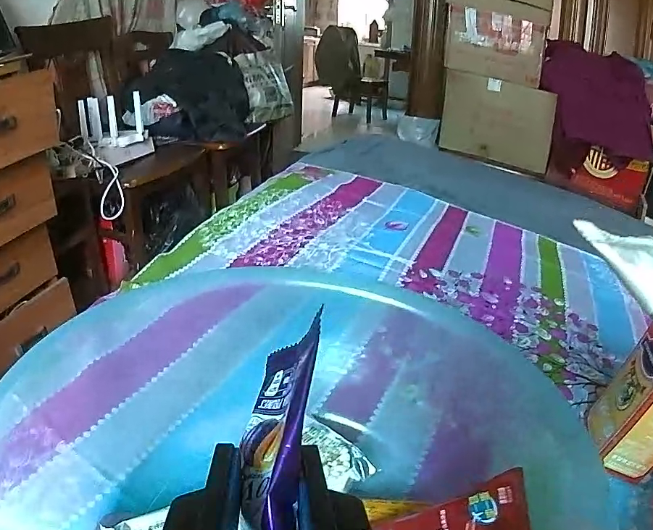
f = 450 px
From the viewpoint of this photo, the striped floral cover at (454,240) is 0.734 meters away.
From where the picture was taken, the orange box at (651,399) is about 0.306 meters away.
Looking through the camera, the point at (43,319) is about 0.991 meters away.
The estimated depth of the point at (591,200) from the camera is 1.171 meters.
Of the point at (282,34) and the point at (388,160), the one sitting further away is the point at (282,34).
